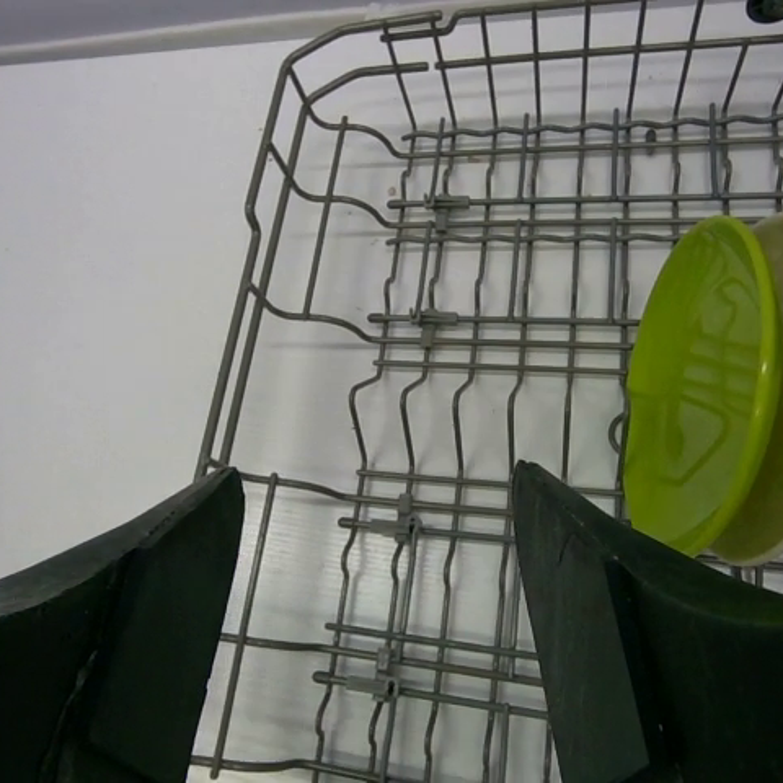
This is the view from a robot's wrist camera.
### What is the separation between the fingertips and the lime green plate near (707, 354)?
around 0.180 m

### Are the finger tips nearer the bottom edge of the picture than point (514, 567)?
no

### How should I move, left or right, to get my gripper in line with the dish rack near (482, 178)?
right

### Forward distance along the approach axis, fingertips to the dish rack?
around 0.308 m

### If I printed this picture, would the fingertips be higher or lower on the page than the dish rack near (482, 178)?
lower

